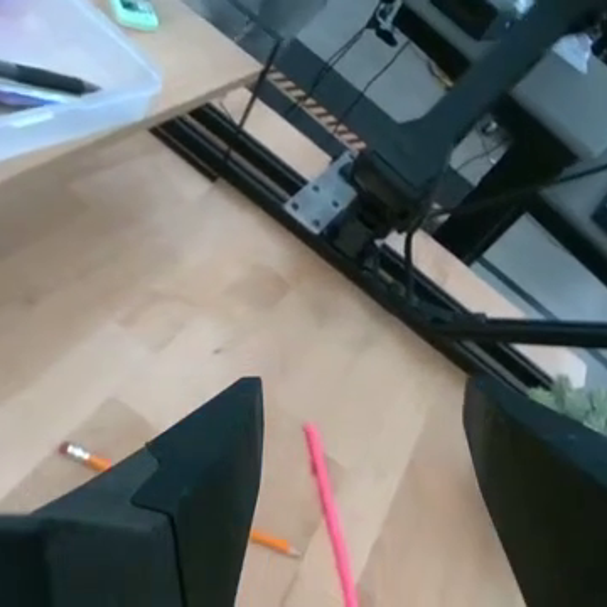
**Question:** If this photo were rotated 90 degrees counterclockwise, would the orange pencil at x=86, y=456 end up below or above the pink pen at x=336, y=538?
**Answer:** Below

**Question:** From the camera's viewpoint, would 'go left of the orange pencil at x=86, y=456' be a good hint for finding the pink pen at x=336, y=538?
**Answer:** No

